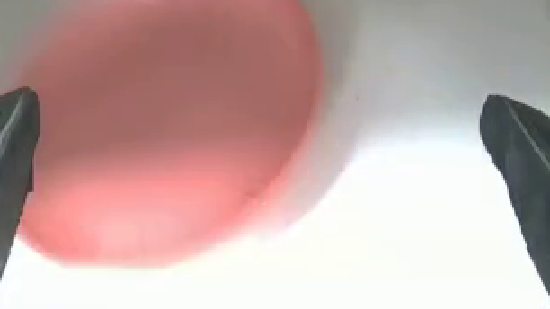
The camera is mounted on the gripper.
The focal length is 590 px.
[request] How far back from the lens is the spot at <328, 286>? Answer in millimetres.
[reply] I'd estimate 234 millimetres.
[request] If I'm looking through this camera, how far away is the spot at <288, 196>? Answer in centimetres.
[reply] Approximately 26 centimetres.
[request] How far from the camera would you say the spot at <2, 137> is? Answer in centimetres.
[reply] That's 11 centimetres.
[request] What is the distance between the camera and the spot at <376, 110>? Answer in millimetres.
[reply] 275 millimetres or so.
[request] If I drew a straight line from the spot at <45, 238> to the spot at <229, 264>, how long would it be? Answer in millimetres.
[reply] Estimated: 87 millimetres.
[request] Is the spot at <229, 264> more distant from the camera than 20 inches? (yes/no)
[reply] no
